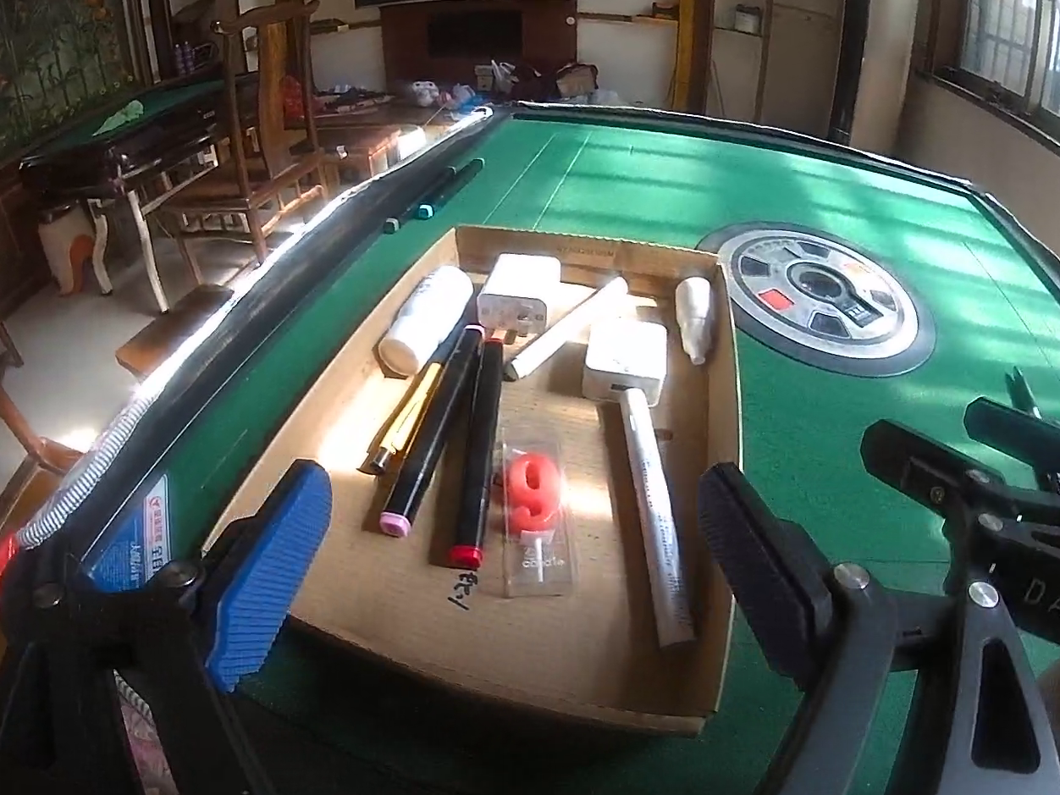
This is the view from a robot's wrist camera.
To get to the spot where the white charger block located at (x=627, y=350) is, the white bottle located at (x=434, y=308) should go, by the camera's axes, 114 mm to the right, 25 mm down and 30 mm back.
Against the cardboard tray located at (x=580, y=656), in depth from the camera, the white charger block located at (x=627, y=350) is farther.
